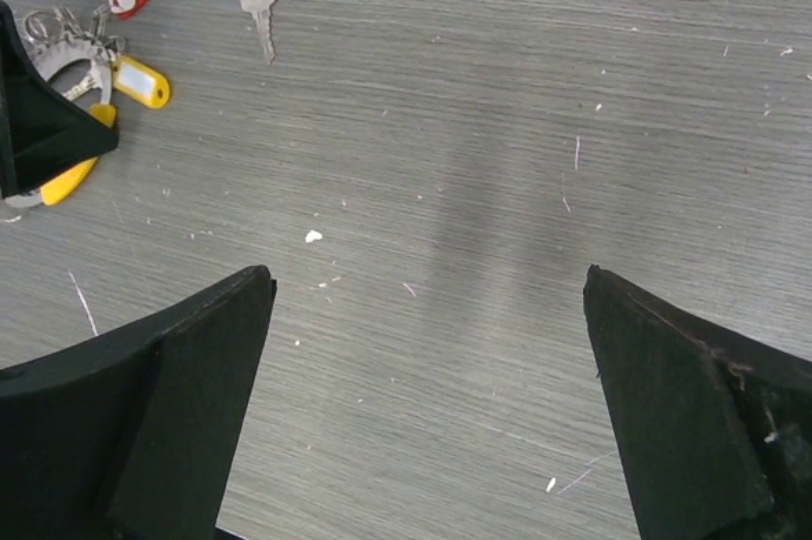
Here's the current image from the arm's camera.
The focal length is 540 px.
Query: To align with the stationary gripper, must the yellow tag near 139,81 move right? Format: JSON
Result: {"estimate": true}
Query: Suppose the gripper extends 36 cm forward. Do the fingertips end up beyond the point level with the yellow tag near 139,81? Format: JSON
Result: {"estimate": true}
